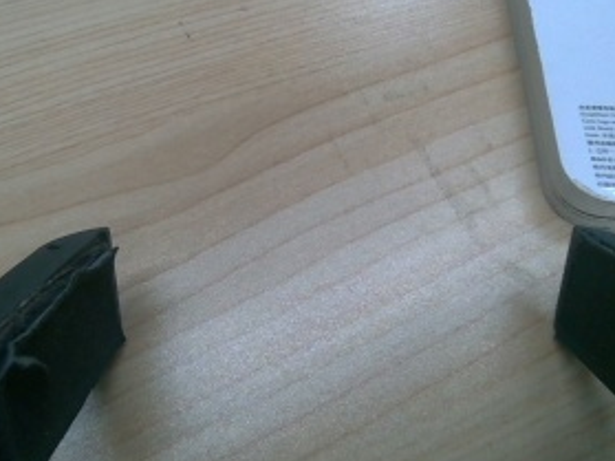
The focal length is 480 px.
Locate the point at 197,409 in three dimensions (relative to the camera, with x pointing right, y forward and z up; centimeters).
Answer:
(-2.2, 9.3, -3.5)

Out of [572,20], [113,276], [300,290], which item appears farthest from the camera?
[572,20]

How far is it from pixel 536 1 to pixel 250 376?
12.1cm

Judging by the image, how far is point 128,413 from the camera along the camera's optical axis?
9.2 centimetres

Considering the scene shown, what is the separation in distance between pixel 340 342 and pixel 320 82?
69 mm

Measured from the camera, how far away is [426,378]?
96mm

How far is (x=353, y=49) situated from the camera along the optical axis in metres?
0.134

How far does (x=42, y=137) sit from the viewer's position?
0.119 metres

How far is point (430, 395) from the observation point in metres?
0.095

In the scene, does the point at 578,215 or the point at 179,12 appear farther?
the point at 179,12

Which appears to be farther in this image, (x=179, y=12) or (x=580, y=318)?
(x=179, y=12)

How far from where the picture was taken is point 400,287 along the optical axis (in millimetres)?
104

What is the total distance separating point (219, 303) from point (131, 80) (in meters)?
0.069

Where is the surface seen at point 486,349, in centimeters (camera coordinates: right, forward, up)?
(3.6, 9.9, -2.4)

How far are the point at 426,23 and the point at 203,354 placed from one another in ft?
0.361

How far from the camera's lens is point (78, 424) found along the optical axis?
91mm

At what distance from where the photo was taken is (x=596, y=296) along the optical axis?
0.080 metres

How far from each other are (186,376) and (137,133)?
0.063 metres

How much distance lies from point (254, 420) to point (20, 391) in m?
0.045

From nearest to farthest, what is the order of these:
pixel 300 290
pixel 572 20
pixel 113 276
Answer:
pixel 113 276 < pixel 300 290 < pixel 572 20

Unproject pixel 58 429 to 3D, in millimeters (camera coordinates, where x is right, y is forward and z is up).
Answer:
(-36, 68, -29)

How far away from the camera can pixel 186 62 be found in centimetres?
13.1
